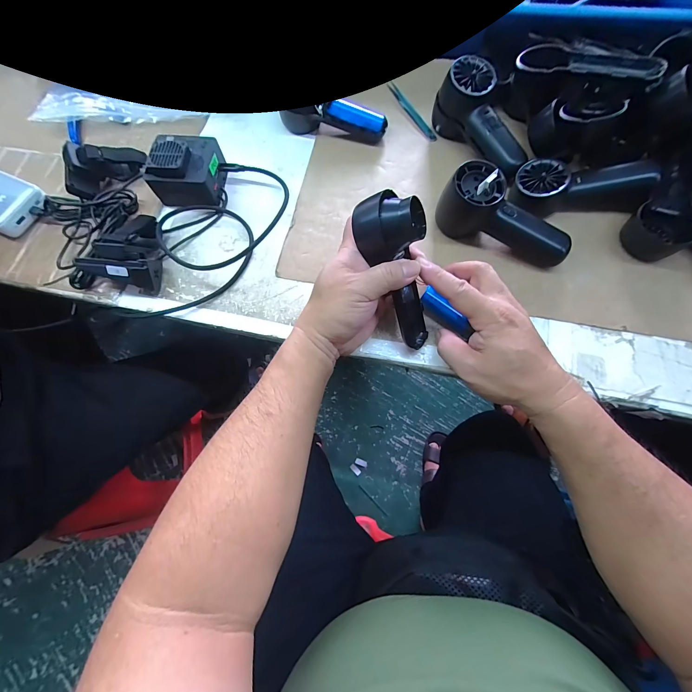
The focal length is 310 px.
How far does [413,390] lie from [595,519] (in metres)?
0.788

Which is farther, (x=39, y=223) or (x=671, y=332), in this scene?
(x=39, y=223)

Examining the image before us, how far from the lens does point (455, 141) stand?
42.2cm

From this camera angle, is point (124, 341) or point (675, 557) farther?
point (124, 341)

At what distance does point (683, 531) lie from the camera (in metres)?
0.221

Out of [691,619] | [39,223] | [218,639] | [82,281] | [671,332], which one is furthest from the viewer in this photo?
[39,223]

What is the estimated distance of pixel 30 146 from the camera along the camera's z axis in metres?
0.451

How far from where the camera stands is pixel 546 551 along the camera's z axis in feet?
1.338

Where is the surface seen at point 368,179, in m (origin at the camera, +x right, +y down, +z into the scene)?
(0.029, -0.222, 0.412)

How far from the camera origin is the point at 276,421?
252 mm

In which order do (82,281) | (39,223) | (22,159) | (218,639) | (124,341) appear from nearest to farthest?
(218,639)
(82,281)
(39,223)
(22,159)
(124,341)

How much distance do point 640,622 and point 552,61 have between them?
1.973ft

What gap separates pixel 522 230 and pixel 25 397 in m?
0.709

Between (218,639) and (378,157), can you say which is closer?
(218,639)

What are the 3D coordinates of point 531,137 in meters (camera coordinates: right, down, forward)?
(0.229, -0.257, 0.381)

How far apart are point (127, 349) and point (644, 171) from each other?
4.521ft

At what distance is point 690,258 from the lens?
35.5 cm

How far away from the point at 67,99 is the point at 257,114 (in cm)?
27.3

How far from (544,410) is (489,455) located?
0.818 ft

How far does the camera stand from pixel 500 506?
460mm

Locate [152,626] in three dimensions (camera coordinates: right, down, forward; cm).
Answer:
(-11.2, 16.3, 17.9)

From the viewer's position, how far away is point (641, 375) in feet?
1.026

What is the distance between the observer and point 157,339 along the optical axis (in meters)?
1.123
